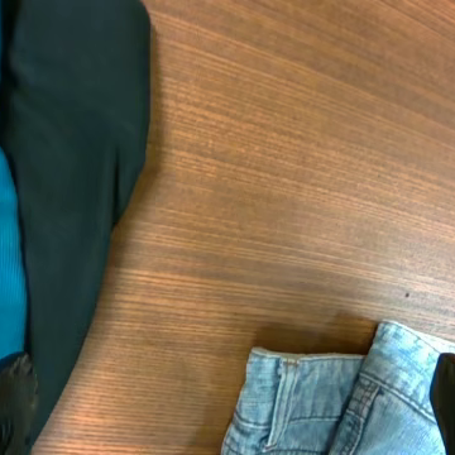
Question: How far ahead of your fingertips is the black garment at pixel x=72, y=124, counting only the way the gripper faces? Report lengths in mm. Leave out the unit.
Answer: 112

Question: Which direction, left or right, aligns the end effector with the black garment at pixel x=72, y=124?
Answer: left

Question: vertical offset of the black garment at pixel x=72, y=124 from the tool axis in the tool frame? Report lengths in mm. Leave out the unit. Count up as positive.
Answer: 34

